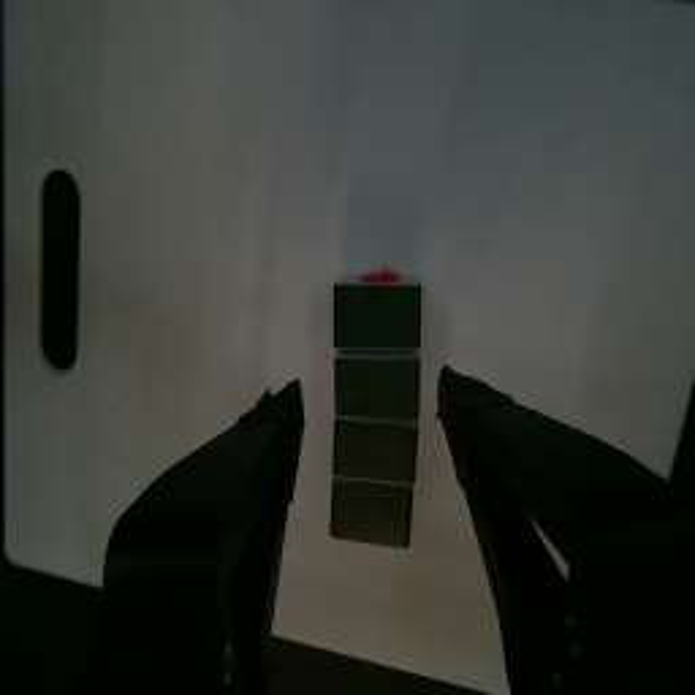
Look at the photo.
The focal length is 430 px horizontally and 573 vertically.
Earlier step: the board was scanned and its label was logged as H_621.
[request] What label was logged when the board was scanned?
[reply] H_621
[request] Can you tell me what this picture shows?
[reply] A dim view of two black gripper fingers on either side of a row of dark greenish blocks, with a bit of red at the far end, over a pale board with a slot-shaped hole.
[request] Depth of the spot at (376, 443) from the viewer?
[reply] 181 millimetres or so.
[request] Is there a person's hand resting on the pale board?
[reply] No, there isn't.
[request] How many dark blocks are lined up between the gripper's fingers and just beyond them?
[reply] Four blocks
